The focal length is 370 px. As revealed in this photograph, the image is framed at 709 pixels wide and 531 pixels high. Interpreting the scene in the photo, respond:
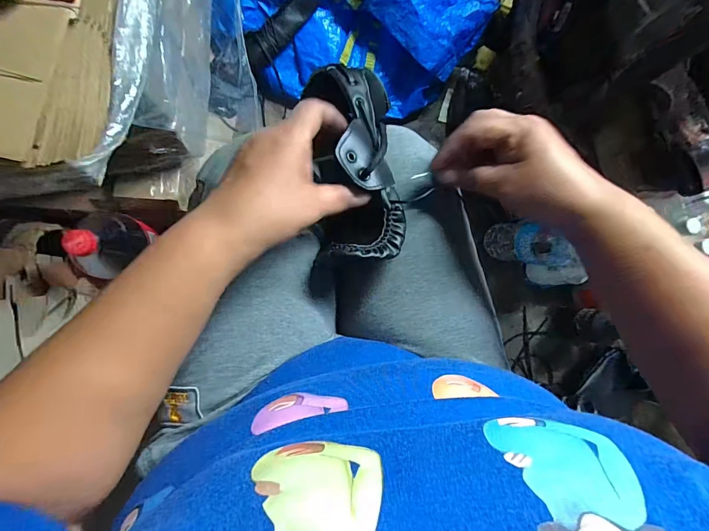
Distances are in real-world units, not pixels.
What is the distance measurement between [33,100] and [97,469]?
0.269 m

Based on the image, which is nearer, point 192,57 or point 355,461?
point 355,461

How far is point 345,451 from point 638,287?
233 millimetres

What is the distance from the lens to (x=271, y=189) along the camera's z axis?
9.60 inches

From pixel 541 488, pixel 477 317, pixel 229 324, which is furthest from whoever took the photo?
pixel 477 317

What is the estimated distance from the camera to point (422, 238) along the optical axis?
32.7 centimetres

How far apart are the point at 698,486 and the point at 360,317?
243 millimetres

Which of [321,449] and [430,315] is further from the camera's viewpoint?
[430,315]

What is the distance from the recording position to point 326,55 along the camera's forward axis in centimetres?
70.3

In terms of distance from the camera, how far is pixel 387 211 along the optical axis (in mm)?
311

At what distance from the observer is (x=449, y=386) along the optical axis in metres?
0.220

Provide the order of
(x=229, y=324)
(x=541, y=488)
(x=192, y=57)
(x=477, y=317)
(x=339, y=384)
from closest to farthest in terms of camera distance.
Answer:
(x=541, y=488), (x=339, y=384), (x=229, y=324), (x=477, y=317), (x=192, y=57)

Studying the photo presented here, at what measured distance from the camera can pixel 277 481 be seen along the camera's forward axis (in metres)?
0.141

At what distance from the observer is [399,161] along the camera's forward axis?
1.111ft

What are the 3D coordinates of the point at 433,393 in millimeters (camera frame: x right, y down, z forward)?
(45, 74, 212)

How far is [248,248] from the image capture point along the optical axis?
238 millimetres

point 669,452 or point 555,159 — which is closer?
point 669,452

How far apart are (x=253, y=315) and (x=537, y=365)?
71.1 centimetres

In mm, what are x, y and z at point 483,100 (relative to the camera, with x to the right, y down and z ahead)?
(261, -336, 753)

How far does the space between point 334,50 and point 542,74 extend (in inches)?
14.91

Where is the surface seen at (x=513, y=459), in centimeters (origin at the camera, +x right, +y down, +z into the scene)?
(6.3, 7.7, 14.7)

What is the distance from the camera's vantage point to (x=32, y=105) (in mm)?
279

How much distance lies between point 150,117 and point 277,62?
18.05 inches
